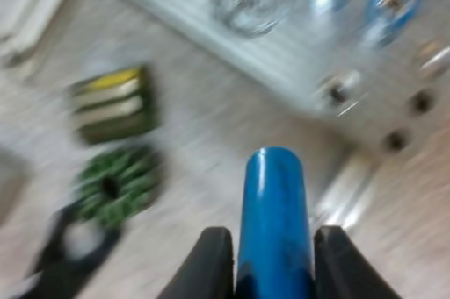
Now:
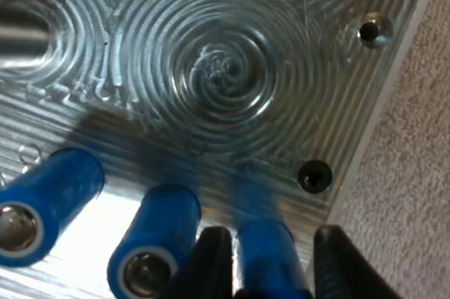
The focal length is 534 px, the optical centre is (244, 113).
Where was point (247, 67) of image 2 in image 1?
out of view
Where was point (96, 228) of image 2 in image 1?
[329, 29]
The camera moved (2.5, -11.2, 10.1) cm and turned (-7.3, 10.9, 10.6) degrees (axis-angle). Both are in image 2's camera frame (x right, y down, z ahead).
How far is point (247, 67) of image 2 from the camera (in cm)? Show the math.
In image 1: out of view, so can't triangulate
Depth by eye ≈ 15.8 cm
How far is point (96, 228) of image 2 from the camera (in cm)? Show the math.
In image 1: (329, 29)
Lens distortion: small
With the camera's turn undone = (329, 29) rotated by (7.3, -10.9, -10.6) degrees = (205, -46)
Shift in y = -46 - 228 = -274 px
Pixels from centre = -46 - 113 = -159 px
Depth = (focal length · move down - pixels from centre · move ahead) / shift = (534 · (-11.2) - (-159) · 10.1) / (-274) = (-5980.8 - (-1605.9)) / (-274) = -4374.9 / (-274) = 16.0 cm
